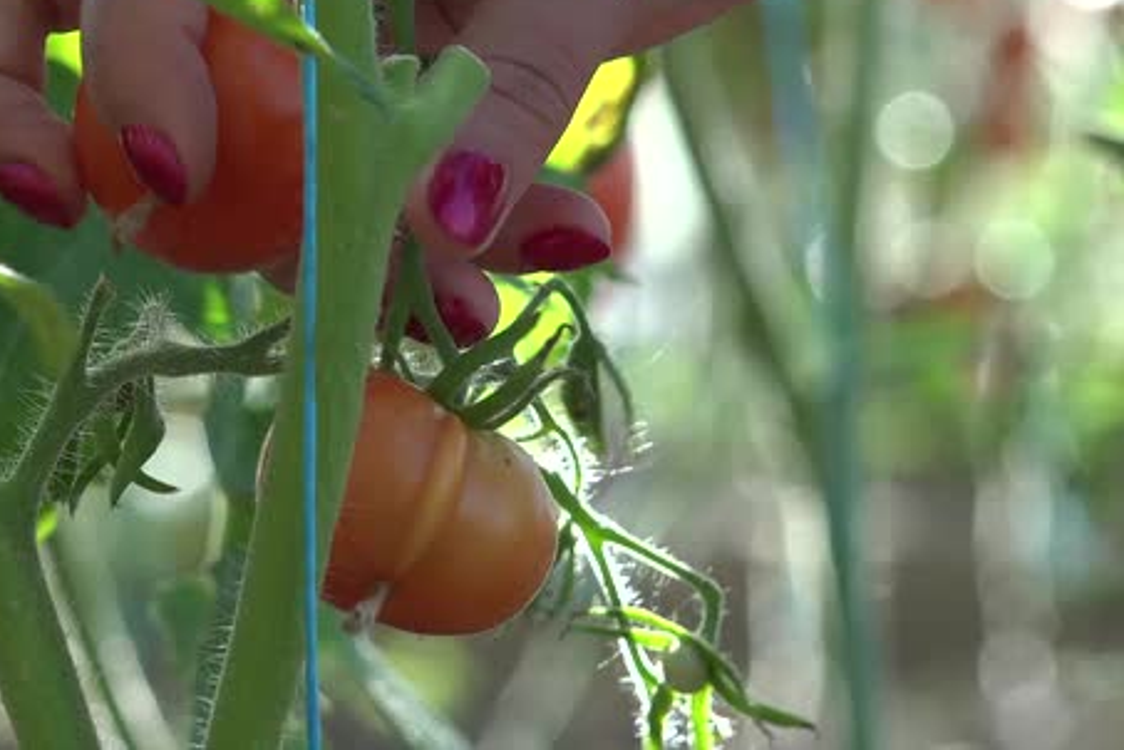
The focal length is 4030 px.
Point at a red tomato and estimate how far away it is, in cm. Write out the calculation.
Pixel: (437, 520)
Endpoints: (373, 373), (487, 627)
Span in the image = sqrt((487 - 373)^2 + (627 - 373)^2) = 278 px
Physical span: about 4.1 cm
Depth = focal length * physical span / span in the image = 4030 * 4.1 / 278 = 59.4 cm
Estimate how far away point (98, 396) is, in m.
0.598
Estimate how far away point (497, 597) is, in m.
0.602
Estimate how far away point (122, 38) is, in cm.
56.5
